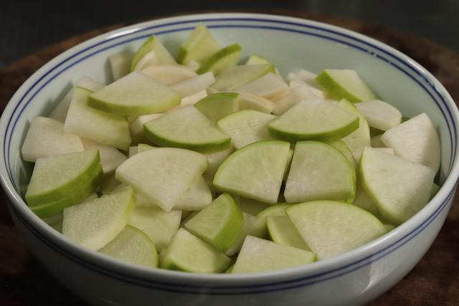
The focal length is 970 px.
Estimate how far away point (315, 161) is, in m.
0.47
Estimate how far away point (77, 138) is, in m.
0.50
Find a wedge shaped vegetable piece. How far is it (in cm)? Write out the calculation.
Position in the image: (334, 226)
Endpoints: (290, 220), (385, 233)
Span in pixels = sqrt((385 - 290)^2 + (233 - 220)^2) = 96 px
Real span ≈ 4.3 cm
Depth = focal length * real span / span in pixels = 970 * 4.3 / 96 = 43.4 cm
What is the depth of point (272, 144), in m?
0.48
